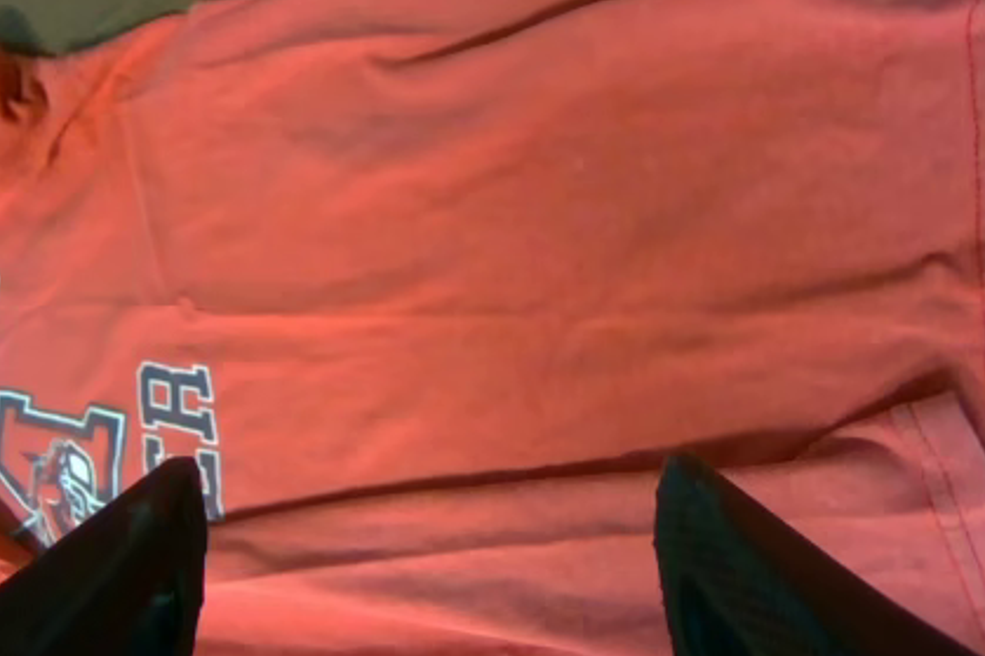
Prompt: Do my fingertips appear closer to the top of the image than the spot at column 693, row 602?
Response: yes

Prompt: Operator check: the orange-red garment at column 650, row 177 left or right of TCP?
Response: right

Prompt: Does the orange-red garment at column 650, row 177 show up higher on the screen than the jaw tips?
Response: yes

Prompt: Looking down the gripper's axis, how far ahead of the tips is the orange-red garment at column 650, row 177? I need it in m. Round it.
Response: 0.18 m

